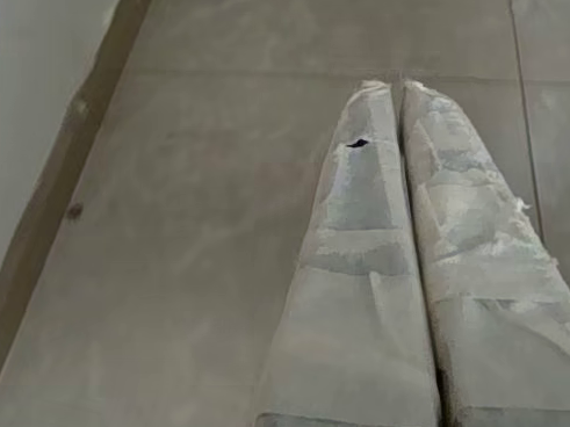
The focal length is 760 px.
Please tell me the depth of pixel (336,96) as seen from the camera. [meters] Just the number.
1.078
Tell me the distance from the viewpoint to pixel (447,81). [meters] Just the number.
1.064
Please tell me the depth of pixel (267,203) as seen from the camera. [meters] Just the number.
0.968
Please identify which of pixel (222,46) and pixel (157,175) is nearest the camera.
pixel (157,175)
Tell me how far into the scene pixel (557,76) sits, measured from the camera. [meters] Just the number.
1.077
